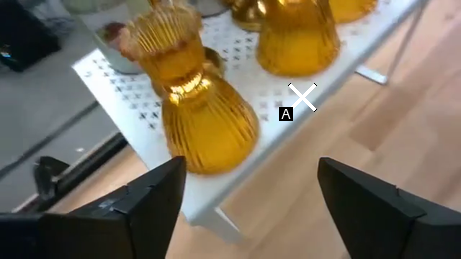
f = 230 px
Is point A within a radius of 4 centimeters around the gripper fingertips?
no
